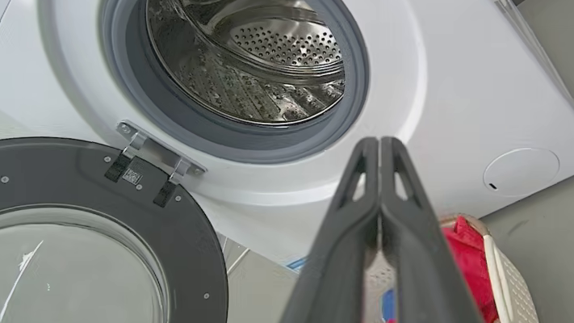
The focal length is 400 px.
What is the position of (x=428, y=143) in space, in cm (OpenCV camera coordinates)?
(19.6, -2.5, 53.8)

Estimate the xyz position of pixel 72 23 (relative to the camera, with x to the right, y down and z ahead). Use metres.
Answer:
(-0.260, -0.172, 0.535)

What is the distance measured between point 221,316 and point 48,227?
263mm

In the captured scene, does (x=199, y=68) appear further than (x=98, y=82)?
Yes

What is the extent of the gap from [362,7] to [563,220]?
44.3 cm

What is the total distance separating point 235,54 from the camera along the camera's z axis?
945 mm

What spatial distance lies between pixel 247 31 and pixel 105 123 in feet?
1.245

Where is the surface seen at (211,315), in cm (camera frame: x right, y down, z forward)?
(-10.9, 22.6, 64.6)

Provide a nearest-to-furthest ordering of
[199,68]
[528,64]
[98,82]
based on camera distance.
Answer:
[528,64] < [98,82] < [199,68]

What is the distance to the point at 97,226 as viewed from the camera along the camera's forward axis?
23.28 inches

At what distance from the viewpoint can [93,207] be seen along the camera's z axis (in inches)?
23.37

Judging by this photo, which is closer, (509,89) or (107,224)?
(509,89)

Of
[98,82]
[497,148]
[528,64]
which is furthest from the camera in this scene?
[98,82]

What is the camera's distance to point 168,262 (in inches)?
24.60

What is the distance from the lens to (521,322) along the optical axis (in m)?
0.426

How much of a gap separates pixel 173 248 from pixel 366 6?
0.436m

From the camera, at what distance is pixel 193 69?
853 millimetres

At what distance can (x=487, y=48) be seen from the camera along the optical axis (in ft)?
1.367

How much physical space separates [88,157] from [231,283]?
85.1 centimetres

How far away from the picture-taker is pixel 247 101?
88.4cm

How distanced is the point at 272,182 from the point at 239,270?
75.4 cm

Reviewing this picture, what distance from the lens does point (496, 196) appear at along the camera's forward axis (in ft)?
1.946

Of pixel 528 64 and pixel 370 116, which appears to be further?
pixel 370 116
